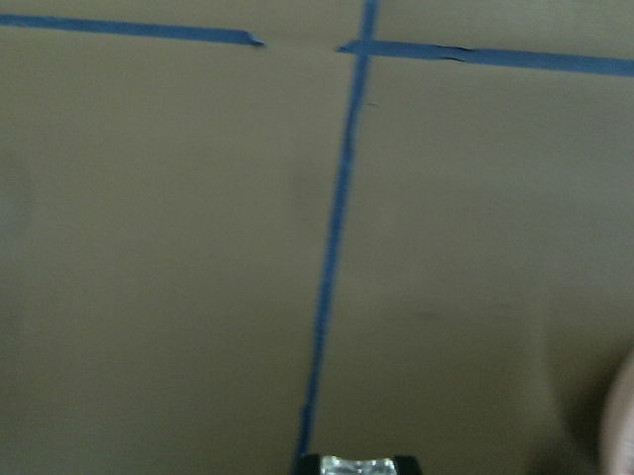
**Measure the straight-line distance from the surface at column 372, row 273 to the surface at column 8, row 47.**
Roughly 36.6 centimetres.

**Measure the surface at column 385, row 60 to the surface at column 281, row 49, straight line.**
Roughly 7.6 centimetres.

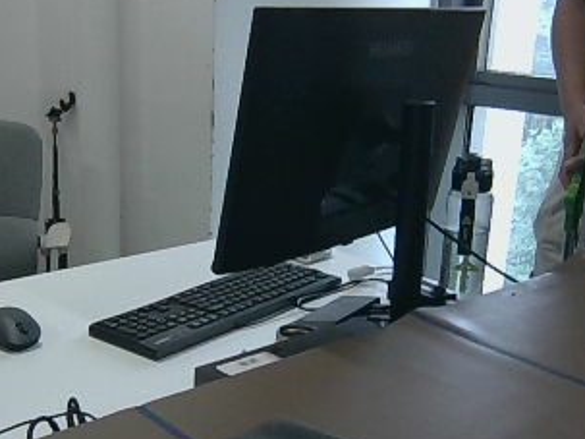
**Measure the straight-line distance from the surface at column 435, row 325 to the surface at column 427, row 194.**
Roughly 21.8 centimetres.

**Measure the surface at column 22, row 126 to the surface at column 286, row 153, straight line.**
Roughly 136.2 centimetres.

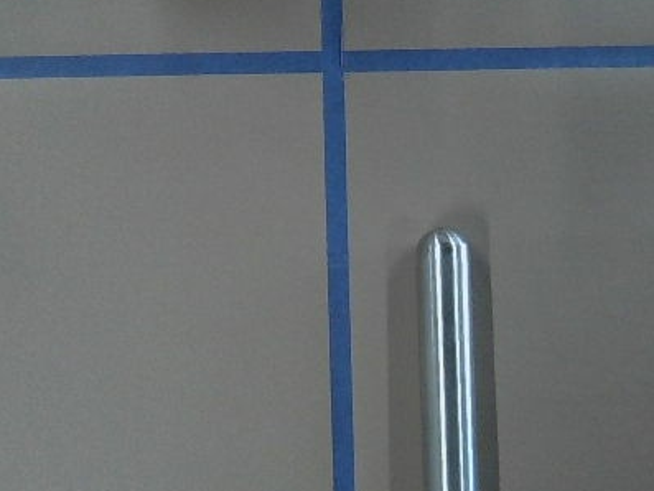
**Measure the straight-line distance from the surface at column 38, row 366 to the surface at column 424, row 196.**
Roughly 19.0 centimetres.

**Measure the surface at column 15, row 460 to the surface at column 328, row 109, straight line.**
Roughly 21.2 centimetres.

